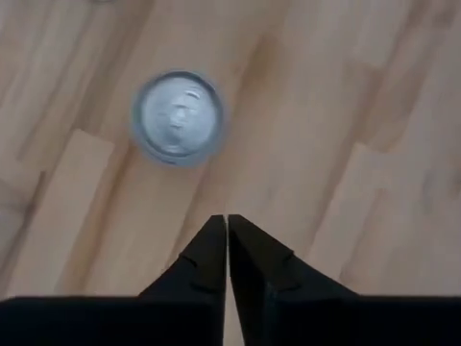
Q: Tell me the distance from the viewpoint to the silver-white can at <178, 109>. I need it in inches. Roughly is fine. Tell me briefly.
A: In this image, the depth of the silver-white can at <178, 109> is roughly 8 in.
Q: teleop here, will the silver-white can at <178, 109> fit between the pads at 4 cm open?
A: no
